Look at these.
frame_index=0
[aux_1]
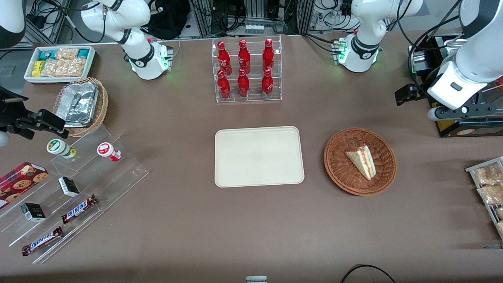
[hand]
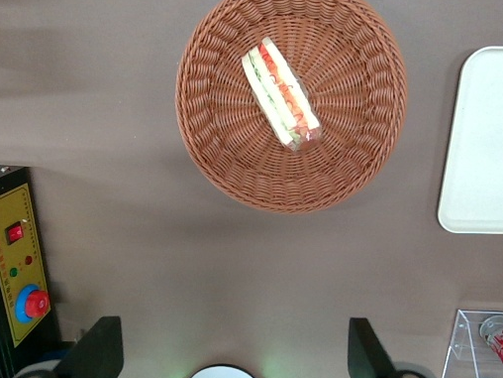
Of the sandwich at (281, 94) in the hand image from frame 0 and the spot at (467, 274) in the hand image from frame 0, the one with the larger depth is the spot at (467, 274) in the hand image from frame 0.
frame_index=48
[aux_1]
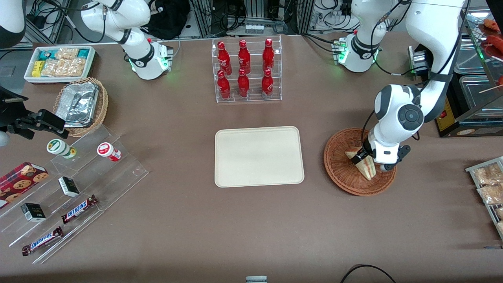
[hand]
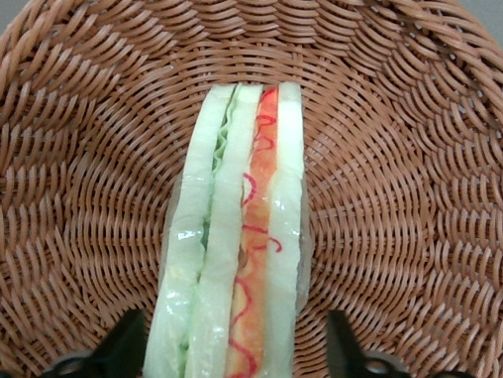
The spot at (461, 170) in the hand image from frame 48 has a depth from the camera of 19.6 centimetres.
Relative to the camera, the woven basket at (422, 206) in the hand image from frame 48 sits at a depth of 21.6 centimetres.
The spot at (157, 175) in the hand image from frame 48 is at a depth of 22.1 centimetres.
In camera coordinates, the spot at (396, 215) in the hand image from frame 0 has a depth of 58.1 centimetres.
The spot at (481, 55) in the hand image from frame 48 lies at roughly 16.0 centimetres from the camera.
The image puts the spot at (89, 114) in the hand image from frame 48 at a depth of 21.7 centimetres.
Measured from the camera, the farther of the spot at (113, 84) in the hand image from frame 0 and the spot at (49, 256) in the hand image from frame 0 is the spot at (49, 256) in the hand image from frame 0.
